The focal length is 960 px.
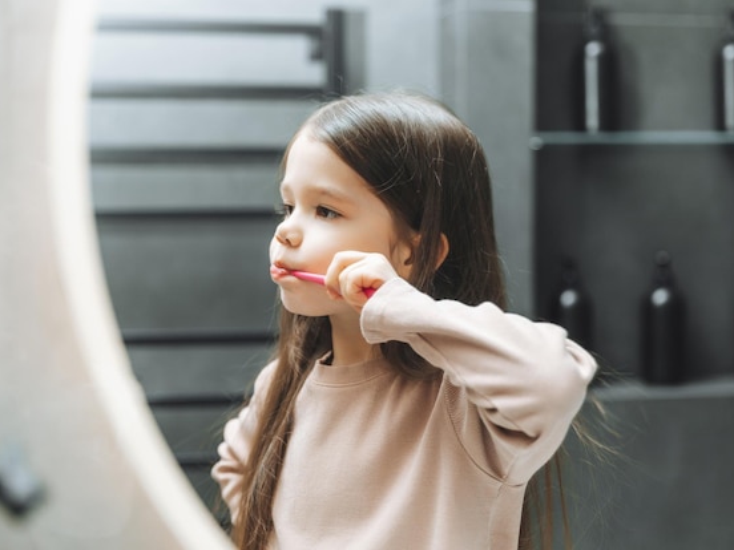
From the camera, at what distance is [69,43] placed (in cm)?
28

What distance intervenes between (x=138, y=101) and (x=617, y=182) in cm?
76

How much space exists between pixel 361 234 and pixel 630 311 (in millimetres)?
1082

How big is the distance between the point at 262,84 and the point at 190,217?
245 mm

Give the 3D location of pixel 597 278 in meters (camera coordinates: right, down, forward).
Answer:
(0.36, 0.01, 1.49)

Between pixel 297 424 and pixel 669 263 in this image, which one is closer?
pixel 297 424

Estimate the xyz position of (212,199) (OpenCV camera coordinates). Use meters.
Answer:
(-0.25, -0.12, 1.55)

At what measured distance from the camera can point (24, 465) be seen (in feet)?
0.90

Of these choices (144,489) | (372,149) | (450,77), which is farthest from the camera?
(450,77)

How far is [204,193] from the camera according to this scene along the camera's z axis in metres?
1.55

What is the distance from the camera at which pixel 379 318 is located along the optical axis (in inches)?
17.1

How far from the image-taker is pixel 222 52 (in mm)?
1531

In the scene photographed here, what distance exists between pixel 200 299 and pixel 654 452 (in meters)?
0.74

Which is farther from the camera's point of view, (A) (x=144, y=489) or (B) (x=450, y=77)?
(B) (x=450, y=77)

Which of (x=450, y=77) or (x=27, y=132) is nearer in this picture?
(x=27, y=132)

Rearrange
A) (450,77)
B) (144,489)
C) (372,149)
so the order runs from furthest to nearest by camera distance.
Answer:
(450,77) → (372,149) → (144,489)

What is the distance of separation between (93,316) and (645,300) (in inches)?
51.6

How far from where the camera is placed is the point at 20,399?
0.89 feet

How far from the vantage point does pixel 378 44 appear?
156cm

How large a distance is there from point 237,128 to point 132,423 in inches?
51.8

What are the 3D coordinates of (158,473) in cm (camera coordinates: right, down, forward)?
(-6, 6, 27)

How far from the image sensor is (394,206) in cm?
51

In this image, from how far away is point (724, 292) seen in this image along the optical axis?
1514 mm
